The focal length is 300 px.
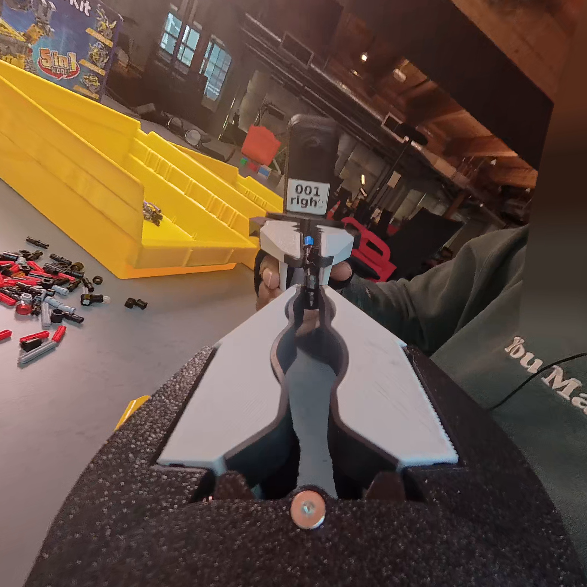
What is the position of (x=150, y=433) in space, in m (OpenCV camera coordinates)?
(-0.032, 0.032, 0.069)

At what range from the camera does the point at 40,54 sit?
527 millimetres

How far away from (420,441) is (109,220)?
0.323 meters

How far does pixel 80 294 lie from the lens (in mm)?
273

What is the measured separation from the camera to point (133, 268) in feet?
0.977

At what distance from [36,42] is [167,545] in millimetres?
718

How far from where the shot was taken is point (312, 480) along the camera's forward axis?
0.704 ft

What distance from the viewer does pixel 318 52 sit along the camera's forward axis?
4.848 meters

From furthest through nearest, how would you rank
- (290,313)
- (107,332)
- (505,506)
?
(107,332)
(290,313)
(505,506)

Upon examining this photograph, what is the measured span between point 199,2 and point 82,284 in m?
5.272

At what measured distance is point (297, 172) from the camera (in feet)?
0.937

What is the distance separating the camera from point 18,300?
0.232 metres

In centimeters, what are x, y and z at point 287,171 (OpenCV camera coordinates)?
(-0.4, -10.9, 28.7)

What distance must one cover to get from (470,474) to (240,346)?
2.72 inches

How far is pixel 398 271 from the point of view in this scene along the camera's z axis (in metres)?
1.262

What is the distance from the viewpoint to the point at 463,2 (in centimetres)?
309.5

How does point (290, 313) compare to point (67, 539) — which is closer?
point (67, 539)

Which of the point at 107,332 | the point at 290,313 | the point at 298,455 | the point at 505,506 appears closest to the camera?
the point at 505,506

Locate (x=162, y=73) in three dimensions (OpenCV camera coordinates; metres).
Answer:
(-1.610, -2.726, 4.177)

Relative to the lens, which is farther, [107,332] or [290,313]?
[107,332]

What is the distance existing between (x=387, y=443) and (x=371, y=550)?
23mm

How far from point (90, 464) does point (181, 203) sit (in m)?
0.492
